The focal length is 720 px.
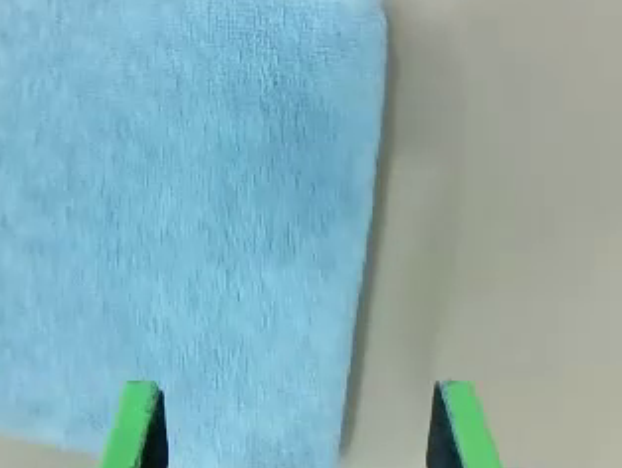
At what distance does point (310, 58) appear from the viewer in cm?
21.4

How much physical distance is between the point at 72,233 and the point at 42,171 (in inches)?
0.98

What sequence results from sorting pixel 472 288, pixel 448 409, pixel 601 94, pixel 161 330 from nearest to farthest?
pixel 448 409
pixel 601 94
pixel 472 288
pixel 161 330

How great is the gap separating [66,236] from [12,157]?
36mm

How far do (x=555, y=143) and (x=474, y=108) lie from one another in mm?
27

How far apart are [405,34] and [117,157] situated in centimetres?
10.3

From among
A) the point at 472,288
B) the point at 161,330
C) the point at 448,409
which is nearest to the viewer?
the point at 448,409

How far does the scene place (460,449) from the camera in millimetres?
119

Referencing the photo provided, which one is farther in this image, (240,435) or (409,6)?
(240,435)

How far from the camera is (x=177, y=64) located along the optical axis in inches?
8.81

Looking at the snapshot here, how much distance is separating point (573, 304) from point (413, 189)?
0.064 metres

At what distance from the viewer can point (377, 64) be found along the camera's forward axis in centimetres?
21.1

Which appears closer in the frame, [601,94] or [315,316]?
[601,94]

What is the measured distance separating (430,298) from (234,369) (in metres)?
0.073

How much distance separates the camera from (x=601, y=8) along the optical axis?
0.650ft

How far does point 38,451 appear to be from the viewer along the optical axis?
281 mm

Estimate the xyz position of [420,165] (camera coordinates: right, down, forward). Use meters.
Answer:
(0.034, -0.021, 0.221)

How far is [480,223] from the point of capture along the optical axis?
22.0 centimetres

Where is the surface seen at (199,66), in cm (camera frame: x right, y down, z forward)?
(-3.5, -5.3, 22.2)

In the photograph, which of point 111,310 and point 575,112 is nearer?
point 575,112

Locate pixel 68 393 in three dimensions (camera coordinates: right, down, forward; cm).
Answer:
(-9.3, 6.2, 26.2)

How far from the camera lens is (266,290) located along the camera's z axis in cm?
23.7

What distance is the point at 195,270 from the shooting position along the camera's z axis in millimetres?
242
